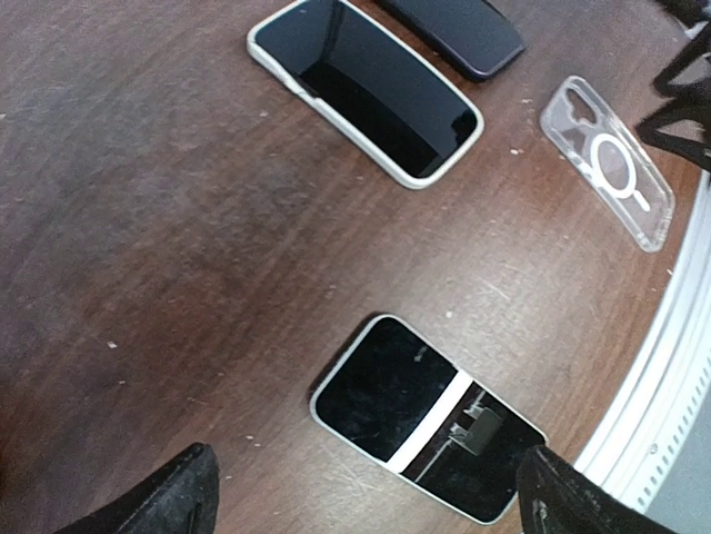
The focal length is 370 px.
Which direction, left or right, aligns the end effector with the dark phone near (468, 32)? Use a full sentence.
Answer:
To line up with the dark phone near (468, 32), the gripper must shift right.
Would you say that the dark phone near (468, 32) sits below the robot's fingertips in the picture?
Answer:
No.
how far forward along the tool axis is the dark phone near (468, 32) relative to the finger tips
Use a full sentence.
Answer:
The axial distance from the jaws to the dark phone near (468, 32) is 21.7 centimeters.
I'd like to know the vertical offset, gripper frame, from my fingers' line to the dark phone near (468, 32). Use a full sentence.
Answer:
The gripper-frame vertical offset from the gripper line to the dark phone near (468, 32) comes out to 15.6 centimeters up.
